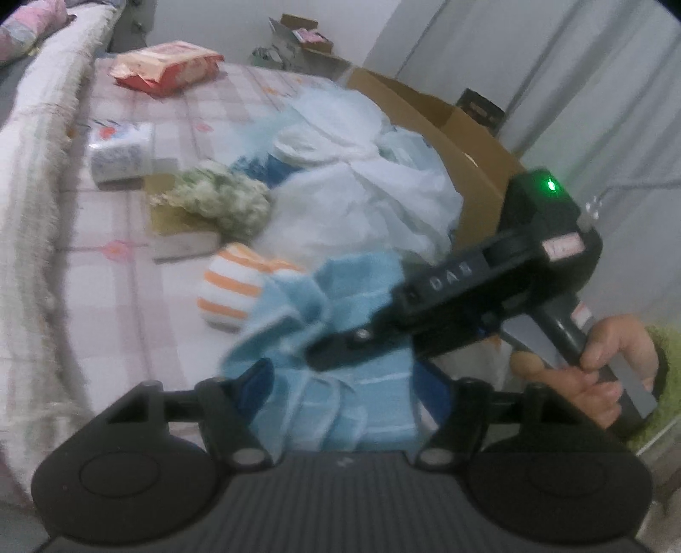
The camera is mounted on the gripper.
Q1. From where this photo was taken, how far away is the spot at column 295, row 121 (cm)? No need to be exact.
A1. Maybe 28 centimetres.

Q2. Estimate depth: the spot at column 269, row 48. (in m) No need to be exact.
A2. 1.50 metres.

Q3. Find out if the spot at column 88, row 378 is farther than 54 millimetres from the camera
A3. Yes

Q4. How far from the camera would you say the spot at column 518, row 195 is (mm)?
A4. The spot at column 518, row 195 sits about 187 millimetres away.

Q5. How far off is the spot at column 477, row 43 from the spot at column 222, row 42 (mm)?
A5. Around 1447 millimetres.

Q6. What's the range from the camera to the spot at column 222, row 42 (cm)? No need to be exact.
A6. The spot at column 222, row 42 sits about 135 centimetres away.

